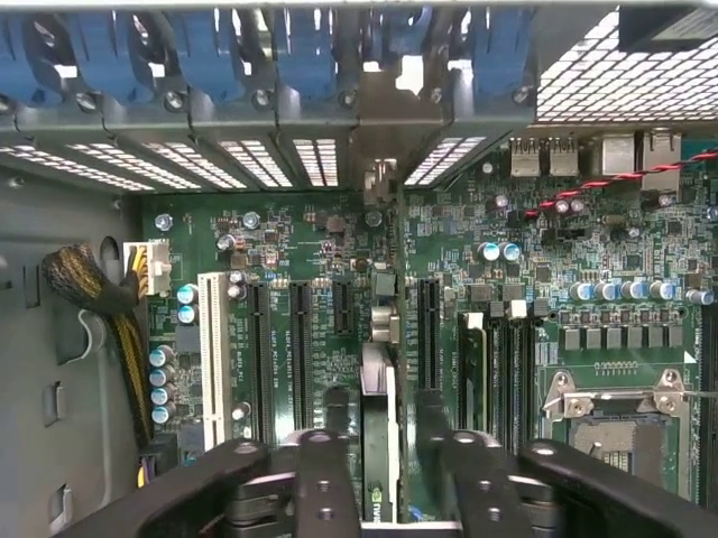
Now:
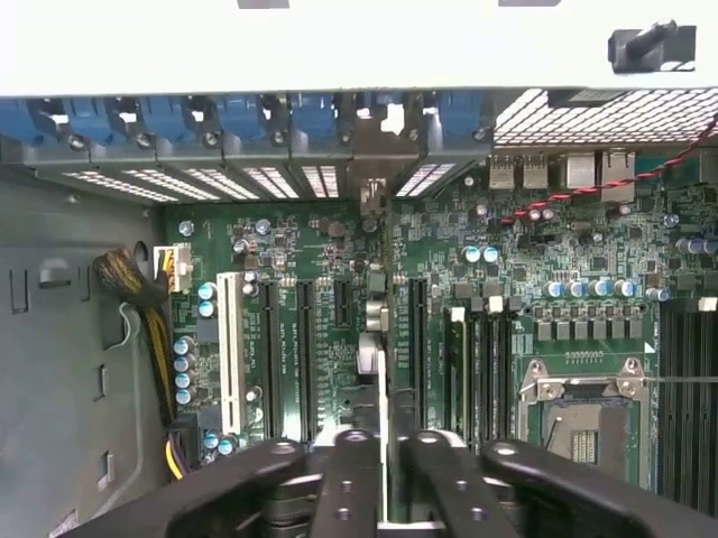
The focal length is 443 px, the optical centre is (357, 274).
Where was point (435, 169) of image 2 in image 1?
[458, 146]
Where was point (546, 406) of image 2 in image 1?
[574, 423]
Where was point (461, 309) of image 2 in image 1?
[479, 315]
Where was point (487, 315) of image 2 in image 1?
[508, 321]
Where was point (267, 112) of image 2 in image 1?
[246, 65]
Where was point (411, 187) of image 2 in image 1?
[423, 172]
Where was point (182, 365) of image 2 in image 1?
[159, 379]
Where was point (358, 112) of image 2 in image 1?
[365, 65]
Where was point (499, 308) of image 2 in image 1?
[523, 313]
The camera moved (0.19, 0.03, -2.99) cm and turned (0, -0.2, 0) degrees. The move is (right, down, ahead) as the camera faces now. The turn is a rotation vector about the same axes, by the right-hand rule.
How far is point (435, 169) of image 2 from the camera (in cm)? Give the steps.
Same point in image 1: (458, 146)
Lens distortion: small
Corrected for the turn = (458, 146) rotated by (0, 0.2, 0) degrees = (460, 146)
Parallax in x = 460 - 435 = 25 px
Pixels from centre = 460 - 357 = 103 px
Depth = (focal length * move right - pixels from centre * move ahead) / parallax = (443 * 0.19 - 103 * (-2.99)) / 25 = (84.17 - (-307.97)) / 25 = 392.14 / 25 = 15.7 cm
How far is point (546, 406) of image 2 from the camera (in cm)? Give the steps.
Same point in image 1: (574, 423)
Lens distortion: small
Corrected for the turn = (574, 423) rotated by (0, 0.2, 0) degrees = (576, 423)
Parallax in x = 576 - 546 = 30 px
Pixels from centre = 576 - 357 = 219 px
Depth = (focal length * move right - pixels from centre * move ahead) / parallax = (443 * 0.19 - 219 * (-2.99)) / 30 = (84.17 - (-654.81)) / 30 = 738.98 / 30 = 24.6 cm
